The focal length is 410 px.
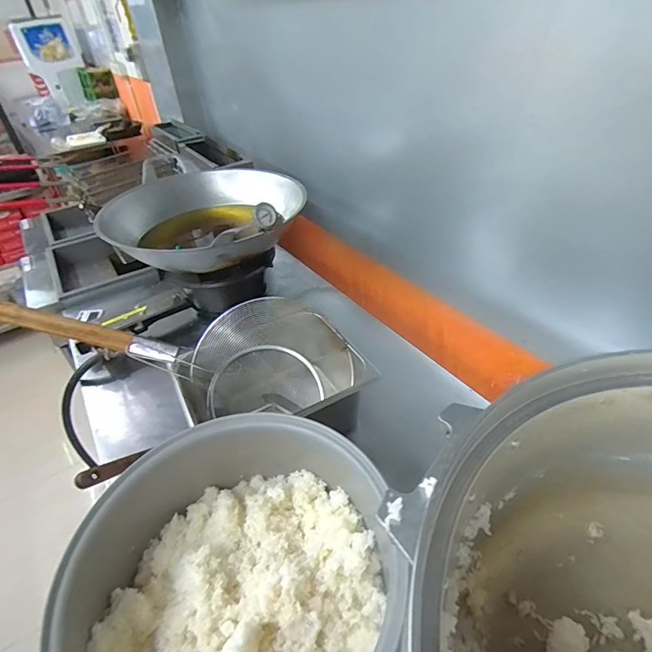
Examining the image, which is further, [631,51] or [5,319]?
[631,51]

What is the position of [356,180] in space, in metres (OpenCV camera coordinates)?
(0.103, -0.484, 1.360)

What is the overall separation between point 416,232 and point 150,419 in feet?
3.351

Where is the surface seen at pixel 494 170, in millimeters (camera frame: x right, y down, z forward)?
(506, -466, 1223)

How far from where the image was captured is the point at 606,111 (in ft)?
3.302

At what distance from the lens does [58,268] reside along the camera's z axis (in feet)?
4.670

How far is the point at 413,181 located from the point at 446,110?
0.222m

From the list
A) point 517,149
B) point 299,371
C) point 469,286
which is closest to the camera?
point 299,371

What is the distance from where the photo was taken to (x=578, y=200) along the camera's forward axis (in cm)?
112.9

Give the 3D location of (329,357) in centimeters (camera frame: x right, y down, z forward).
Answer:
(0.8, 6.9, 88.8)

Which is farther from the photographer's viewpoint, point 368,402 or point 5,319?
point 368,402

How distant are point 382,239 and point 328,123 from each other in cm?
41.7

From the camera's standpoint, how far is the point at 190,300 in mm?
1111

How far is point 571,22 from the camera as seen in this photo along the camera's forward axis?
94.8 centimetres

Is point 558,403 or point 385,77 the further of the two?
point 385,77

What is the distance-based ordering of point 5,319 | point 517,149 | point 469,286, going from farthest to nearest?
point 469,286, point 517,149, point 5,319

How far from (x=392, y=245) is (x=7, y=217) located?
2.032 metres

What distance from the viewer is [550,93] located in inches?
41.44

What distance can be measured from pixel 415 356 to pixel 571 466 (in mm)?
852

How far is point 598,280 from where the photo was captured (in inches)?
45.17

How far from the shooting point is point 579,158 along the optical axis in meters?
1.089

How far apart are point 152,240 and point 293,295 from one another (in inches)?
16.45

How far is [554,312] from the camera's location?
1.256m
